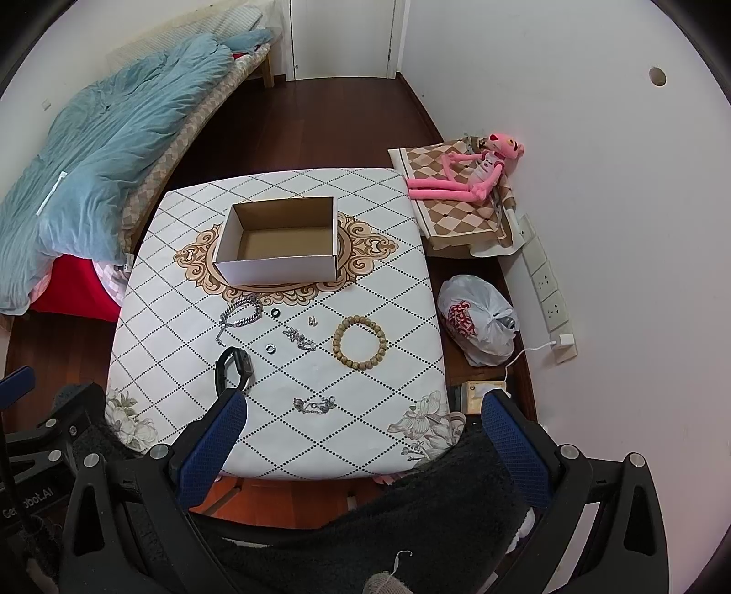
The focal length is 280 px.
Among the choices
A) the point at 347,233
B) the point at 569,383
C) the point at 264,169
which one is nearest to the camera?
the point at 347,233

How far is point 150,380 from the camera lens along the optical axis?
0.351 meters

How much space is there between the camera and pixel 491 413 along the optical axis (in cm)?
10.0

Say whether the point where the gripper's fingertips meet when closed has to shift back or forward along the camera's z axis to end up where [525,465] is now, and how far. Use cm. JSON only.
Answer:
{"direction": "back", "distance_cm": 5.9}

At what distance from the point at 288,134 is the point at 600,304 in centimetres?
165.3

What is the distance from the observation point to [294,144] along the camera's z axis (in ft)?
4.297

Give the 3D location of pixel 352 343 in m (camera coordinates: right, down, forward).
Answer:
(-0.016, 0.046, 0.402)

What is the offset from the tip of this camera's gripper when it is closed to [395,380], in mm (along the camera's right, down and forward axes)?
(44, 60, 253)

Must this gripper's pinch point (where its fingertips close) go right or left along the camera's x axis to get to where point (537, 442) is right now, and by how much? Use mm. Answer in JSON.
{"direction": "right", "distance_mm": 55}

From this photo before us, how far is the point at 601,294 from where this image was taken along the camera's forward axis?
47.0cm

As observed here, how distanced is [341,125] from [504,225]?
117.6 centimetres

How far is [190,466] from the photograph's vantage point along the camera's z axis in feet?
0.205

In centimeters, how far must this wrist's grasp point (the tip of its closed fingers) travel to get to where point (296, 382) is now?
26.9

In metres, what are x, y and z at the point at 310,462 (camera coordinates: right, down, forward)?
(-0.070, 0.200, 0.329)

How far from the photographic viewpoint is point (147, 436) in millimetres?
313

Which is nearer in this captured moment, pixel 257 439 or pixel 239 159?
pixel 257 439

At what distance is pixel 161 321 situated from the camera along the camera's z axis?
395 millimetres

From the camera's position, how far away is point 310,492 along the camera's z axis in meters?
0.671

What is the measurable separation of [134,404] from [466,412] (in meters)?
0.787

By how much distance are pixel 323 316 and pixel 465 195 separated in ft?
2.300

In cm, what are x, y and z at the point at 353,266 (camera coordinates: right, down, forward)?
(-1.6, -7.2, 45.6)

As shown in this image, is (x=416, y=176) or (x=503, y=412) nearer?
(x=503, y=412)

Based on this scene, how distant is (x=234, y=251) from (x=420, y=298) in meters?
0.320

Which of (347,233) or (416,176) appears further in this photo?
(416,176)

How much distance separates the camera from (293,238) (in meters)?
0.471

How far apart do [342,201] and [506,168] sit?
63.7 cm

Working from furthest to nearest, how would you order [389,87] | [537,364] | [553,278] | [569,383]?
1. [389,87]
2. [537,364]
3. [553,278]
4. [569,383]
